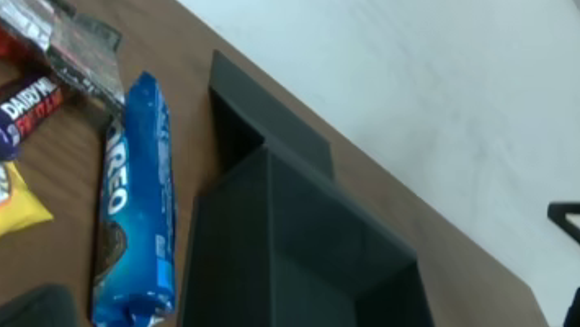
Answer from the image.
The range from the camera to the surface at (227, 313) is 31.7 cm.
Comparing the surface at (505, 28) with the surface at (466, 264), the nearer to the camera is the surface at (505, 28).
Depth-wise, of the surface at (365, 301) and the surface at (379, 156), the nearer is the surface at (365, 301).
The estimated depth of the surface at (474, 275) from the camera is 85.3 cm.
The distance from the surface at (466, 264) to the surface at (379, 156) is 22.6 cm.
The camera sees the surface at (250, 301) at a depth of 30.7 cm.
